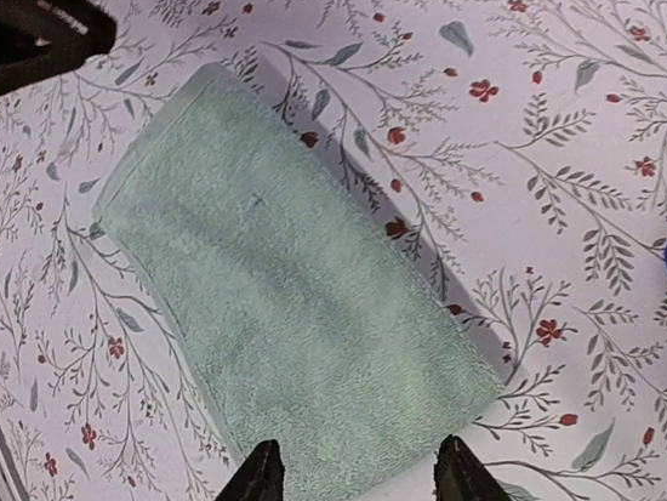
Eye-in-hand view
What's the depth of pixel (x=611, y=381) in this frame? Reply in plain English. Looking through the camera, pixel (x=611, y=381) is about 6.7 inches away.
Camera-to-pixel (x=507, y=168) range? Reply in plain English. The range from the camera to pixel (x=507, y=168) is 8.2 inches.
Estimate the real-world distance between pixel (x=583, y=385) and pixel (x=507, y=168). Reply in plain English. The Euclidean distance from pixel (x=583, y=385) to pixel (x=507, y=168) measures 4.8 inches.
